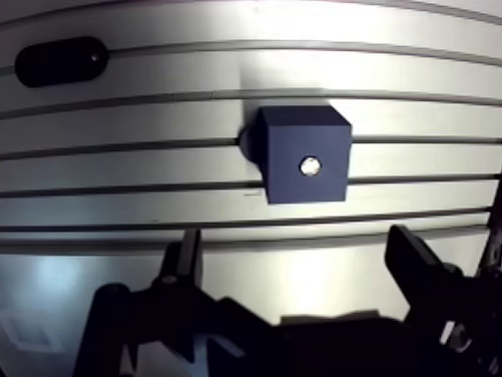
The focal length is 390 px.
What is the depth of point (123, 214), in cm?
43.4
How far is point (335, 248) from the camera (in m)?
0.45
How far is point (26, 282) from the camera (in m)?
0.47
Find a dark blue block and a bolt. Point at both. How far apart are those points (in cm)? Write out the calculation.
Dark blue block: pixel (287, 135), depth ≈ 32.2 cm
Bolt: pixel (311, 165), depth ≈ 33.3 cm
Difference across the image ≈ 3.4 cm
Depth difference = 33.3 - 32.2 = 1.1 cm
Total distance = √(difference across the image² + depth difference²) = √(3.4² + 1.1²) = 3.6 cm
